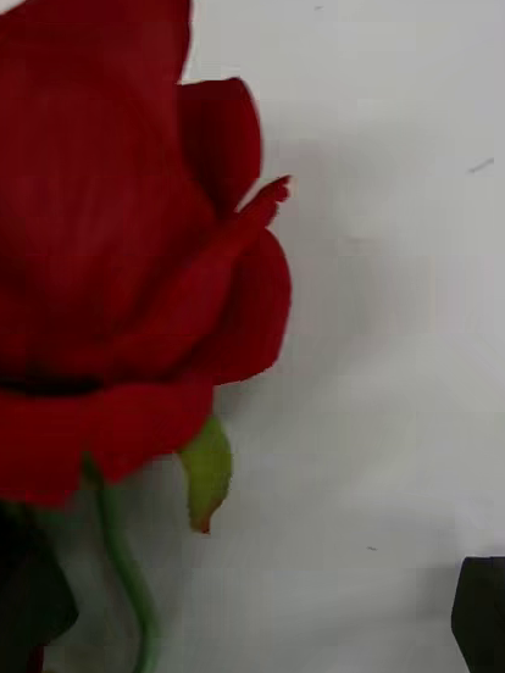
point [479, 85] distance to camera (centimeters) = 11
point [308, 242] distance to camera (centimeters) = 11
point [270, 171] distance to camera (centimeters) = 11
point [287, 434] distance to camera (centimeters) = 11
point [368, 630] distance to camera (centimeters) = 11
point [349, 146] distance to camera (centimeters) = 11
